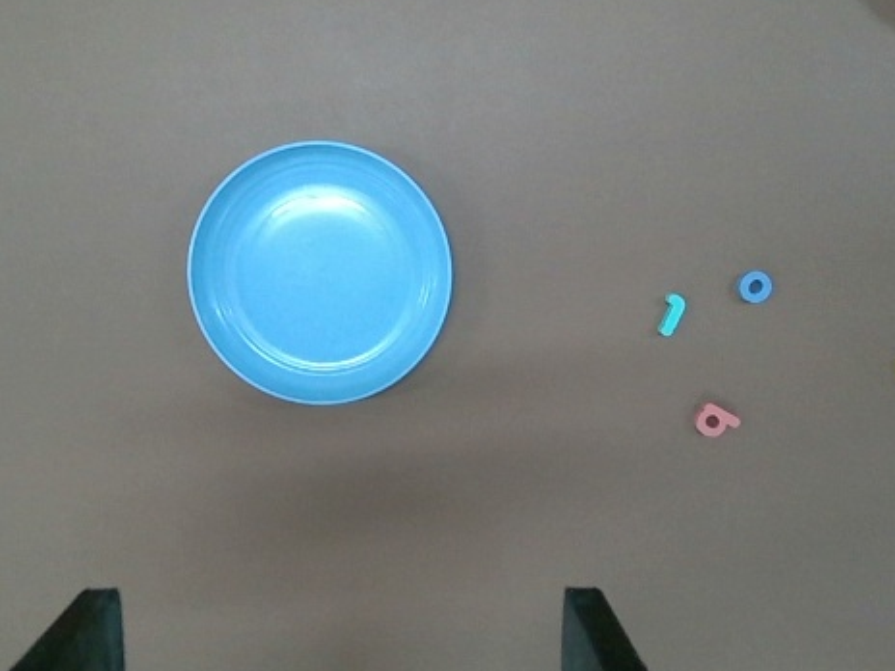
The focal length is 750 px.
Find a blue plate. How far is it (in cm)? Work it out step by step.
Position in the image: (321, 270)
Endpoints: (188, 272), (452, 272)
Size in the image = 452 − 188 = 264 px
True size ≈ 19.8 cm
Distance from the camera = focal length × true size ÷ size in the image = 750 × 19.8 ÷ 264 = 56.2 cm
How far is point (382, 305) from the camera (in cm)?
58.0
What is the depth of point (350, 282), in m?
0.579
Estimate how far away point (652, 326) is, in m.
0.589
